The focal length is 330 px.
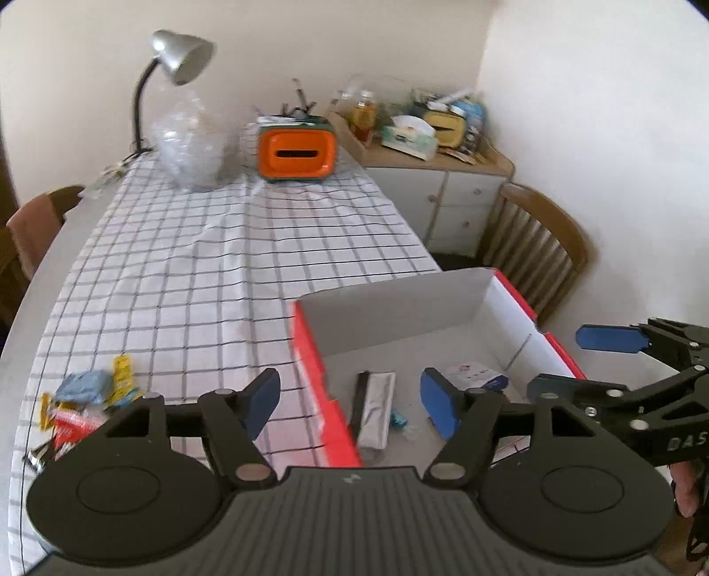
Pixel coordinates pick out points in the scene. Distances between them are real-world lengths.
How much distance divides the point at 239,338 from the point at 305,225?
0.993 feet

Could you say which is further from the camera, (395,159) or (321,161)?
(395,159)

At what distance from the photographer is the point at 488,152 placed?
1127 mm

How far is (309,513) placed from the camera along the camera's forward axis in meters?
0.048

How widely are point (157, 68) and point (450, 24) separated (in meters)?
1.058

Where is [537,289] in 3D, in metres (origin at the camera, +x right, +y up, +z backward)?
(0.618, 0.019, -0.983)

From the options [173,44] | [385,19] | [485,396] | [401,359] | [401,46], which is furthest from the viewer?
[401,46]

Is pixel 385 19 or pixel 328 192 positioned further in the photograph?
pixel 385 19

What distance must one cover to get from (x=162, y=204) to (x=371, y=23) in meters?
0.908

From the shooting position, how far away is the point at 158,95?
0.795m

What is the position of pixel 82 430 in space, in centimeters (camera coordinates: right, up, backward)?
(-26.5, -13.3, -22.6)

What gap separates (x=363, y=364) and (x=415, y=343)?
0.087 meters

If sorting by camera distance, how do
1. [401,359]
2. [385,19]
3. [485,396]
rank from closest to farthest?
1. [485,396]
2. [401,359]
3. [385,19]

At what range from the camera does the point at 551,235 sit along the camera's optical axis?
91.9cm

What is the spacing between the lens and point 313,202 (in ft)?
2.344

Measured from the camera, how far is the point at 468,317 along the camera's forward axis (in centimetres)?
48.5

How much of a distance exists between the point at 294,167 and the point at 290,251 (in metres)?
0.281

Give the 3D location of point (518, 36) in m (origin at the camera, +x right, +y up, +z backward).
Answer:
(0.622, 0.965, -0.831)

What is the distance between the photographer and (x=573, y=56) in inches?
26.45

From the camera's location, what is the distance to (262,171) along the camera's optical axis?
72.8cm

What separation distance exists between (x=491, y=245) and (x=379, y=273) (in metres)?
0.806

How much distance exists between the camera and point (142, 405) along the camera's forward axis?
79 mm

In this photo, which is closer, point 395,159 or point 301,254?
point 301,254
